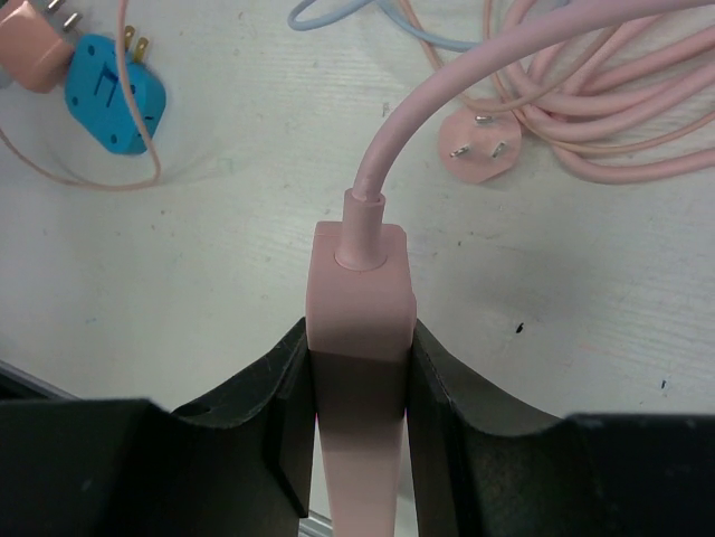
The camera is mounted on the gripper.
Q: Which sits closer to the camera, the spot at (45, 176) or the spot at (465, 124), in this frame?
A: the spot at (465, 124)
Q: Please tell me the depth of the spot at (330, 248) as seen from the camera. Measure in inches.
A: about 4.7 inches
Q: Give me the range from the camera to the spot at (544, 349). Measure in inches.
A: about 8.5 inches
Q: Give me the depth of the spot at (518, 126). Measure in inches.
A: about 7.7 inches
